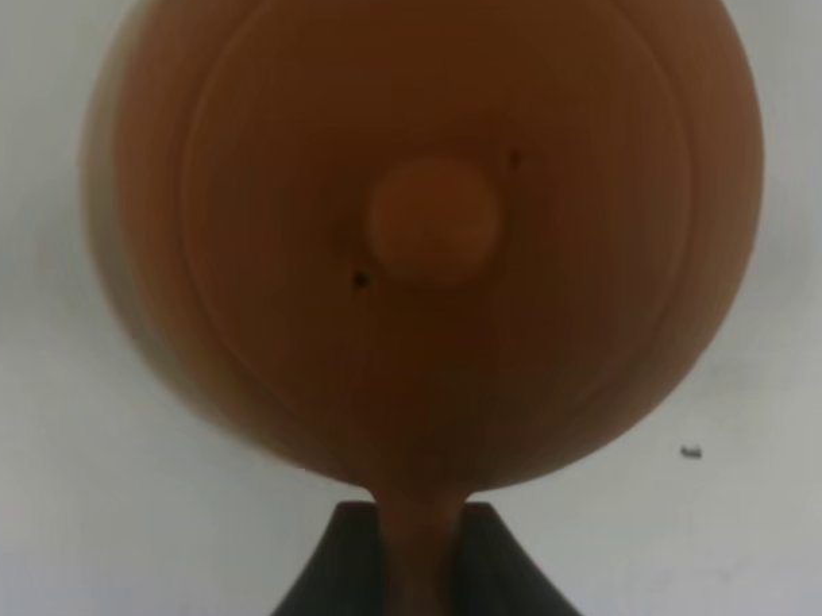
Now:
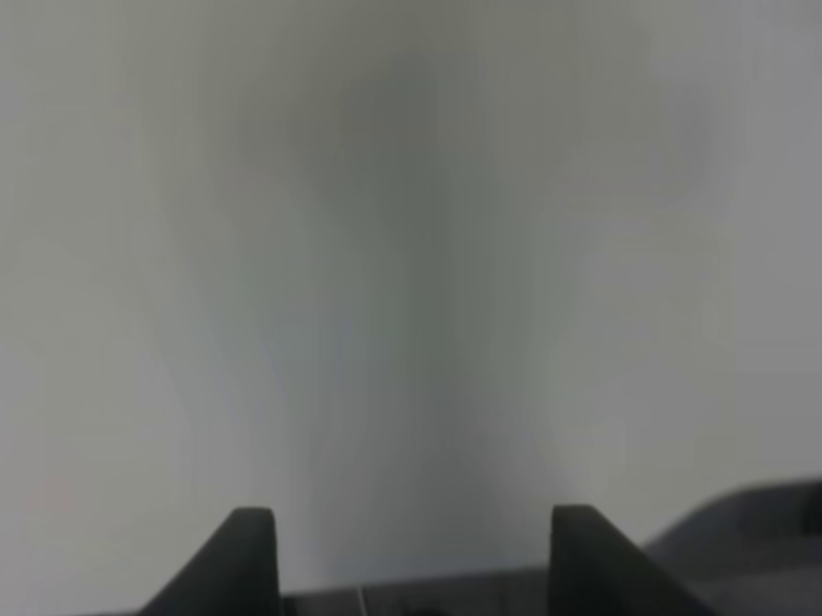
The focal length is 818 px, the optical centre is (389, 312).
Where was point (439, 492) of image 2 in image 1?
out of view
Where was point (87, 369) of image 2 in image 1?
out of view
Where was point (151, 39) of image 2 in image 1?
out of view
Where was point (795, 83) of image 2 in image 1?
out of view
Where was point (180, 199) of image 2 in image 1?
out of view
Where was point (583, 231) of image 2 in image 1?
out of view
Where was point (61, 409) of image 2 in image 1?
out of view
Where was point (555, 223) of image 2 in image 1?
out of view
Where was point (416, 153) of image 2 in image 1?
out of view
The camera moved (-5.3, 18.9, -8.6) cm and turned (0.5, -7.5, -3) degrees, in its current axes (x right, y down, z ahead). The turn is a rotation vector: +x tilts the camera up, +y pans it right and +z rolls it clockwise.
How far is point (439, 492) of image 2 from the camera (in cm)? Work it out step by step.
In image 1: out of view, so can't triangulate
Estimated depth ≈ 34.2 cm
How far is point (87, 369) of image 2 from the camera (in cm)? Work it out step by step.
In image 1: out of view, so can't triangulate
Estimated depth ≈ 34.9 cm
